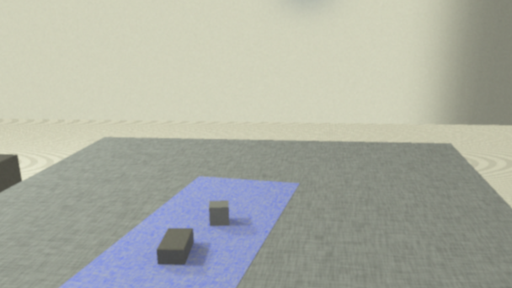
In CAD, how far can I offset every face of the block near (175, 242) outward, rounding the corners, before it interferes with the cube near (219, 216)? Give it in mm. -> 66 mm
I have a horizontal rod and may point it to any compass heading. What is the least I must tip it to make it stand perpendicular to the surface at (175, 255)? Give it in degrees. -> 0°
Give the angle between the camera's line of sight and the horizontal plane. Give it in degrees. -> 14°
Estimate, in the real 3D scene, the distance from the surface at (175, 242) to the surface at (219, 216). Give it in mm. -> 126 mm
